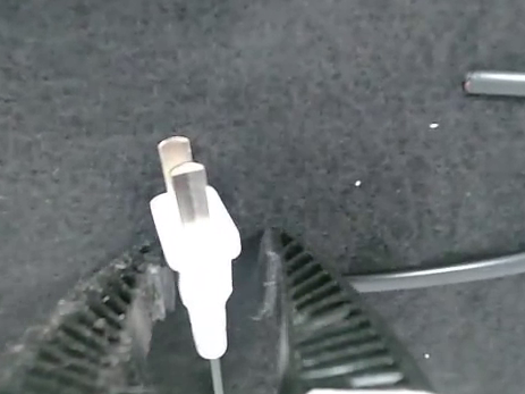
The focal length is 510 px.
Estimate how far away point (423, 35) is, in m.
0.103
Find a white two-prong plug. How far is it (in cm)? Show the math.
Location: (191, 231)
Edges: (164, 258), (238, 232)
Size in the image = √((238 - 164)² + (258 - 232)²) = 78 px
True size ≈ 1.6 cm
Distance from the camera = focal length · true size / size in the image = 510 · 1.6 / 78 = 10.5 cm
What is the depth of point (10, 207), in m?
0.109
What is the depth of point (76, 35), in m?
0.096
